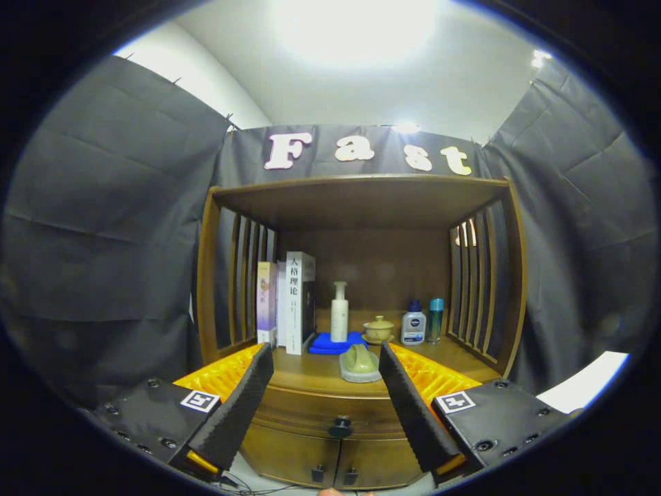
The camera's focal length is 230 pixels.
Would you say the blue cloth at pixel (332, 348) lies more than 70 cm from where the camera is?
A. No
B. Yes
A
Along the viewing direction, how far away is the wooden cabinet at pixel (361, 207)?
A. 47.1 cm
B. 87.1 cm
A
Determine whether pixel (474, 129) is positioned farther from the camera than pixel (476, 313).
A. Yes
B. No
A
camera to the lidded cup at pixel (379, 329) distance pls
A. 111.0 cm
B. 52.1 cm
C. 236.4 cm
B
